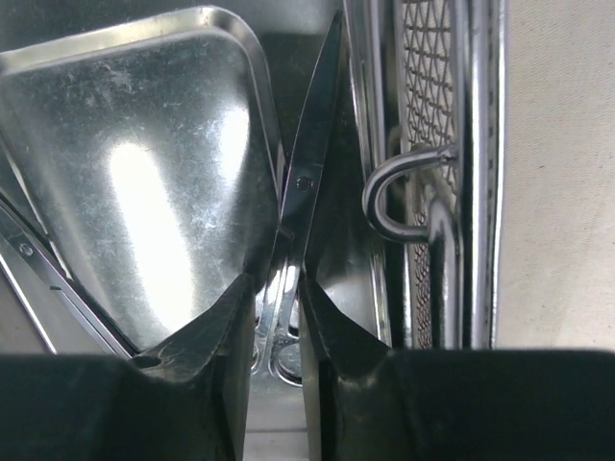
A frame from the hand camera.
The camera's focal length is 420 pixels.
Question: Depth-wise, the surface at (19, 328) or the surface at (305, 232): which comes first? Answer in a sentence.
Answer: Weighing the surface at (19, 328) against the surface at (305, 232) for camera distance, the nearer is the surface at (305, 232).

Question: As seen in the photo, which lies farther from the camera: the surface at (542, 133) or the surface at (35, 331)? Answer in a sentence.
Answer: Measured from the camera, the farther of the surface at (542, 133) and the surface at (35, 331) is the surface at (35, 331).

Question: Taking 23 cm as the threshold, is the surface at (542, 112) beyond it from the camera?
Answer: nope

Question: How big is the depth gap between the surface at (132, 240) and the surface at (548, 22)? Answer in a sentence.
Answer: In this image, the surface at (132, 240) is behind the surface at (548, 22) by roughly 3.5 cm.

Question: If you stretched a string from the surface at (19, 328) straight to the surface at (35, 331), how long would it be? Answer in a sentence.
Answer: The surface at (35, 331) lies at a distance from the surface at (19, 328) of about 0.6 cm.

